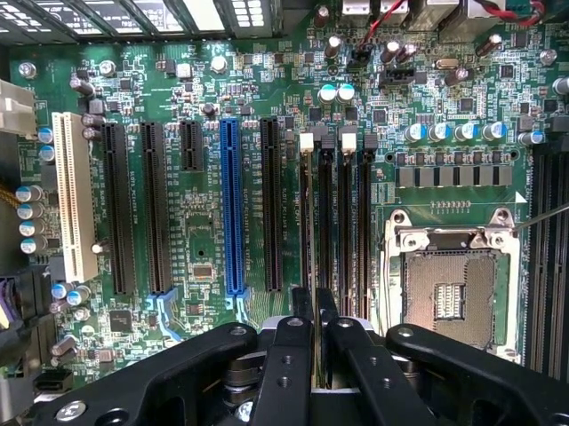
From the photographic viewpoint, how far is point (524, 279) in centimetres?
19.1

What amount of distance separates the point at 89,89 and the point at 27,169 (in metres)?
0.056

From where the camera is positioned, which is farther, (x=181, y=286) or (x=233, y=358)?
(x=181, y=286)

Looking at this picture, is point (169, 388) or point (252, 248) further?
point (252, 248)

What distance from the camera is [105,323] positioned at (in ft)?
0.642

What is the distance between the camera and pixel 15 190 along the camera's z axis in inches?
7.29

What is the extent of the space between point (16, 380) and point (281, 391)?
191mm

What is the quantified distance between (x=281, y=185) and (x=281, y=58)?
6.6 centimetres

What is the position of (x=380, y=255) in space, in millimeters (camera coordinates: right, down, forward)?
(52, 21, 189)

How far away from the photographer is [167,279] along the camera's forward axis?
189 mm

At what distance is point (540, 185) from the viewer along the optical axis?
18.2 centimetres

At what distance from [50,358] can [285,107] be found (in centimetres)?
18.7

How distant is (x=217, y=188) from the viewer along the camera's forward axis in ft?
0.618

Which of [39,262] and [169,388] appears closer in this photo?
[169,388]

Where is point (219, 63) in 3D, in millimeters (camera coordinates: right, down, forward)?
(-34, -80, 180)

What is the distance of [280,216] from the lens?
0.609ft

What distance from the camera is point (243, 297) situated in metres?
0.181
